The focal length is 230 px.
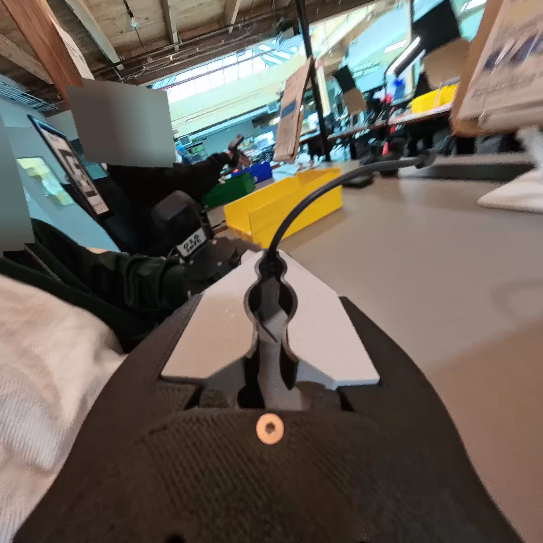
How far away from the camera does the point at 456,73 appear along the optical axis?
154.7cm

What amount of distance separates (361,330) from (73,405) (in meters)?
0.244

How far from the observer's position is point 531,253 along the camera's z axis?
28.5 cm

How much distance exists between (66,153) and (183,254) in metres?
0.822

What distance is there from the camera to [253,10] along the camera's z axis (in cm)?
483.6

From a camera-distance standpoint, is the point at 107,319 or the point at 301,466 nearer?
the point at 301,466

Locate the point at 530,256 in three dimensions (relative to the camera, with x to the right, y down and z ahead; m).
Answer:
(0.320, -0.019, 0.282)

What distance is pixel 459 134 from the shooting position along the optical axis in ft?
1.292

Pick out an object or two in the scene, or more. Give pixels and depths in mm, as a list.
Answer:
- dark strip [308,202]: 134 mm
- white stand [514,191]: 408 mm
- yellow bin [282,202]: 537 mm

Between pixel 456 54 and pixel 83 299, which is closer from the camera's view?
pixel 83 299

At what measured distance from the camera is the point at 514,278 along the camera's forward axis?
26.3 cm

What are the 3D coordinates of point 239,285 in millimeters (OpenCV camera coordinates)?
(-14, 6, 100)

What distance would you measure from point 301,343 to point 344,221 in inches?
21.00

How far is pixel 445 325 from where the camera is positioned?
244mm

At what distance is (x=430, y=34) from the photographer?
4.887 feet

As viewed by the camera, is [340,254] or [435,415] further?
[340,254]

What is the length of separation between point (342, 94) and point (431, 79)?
1079 millimetres

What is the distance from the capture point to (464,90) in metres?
0.378
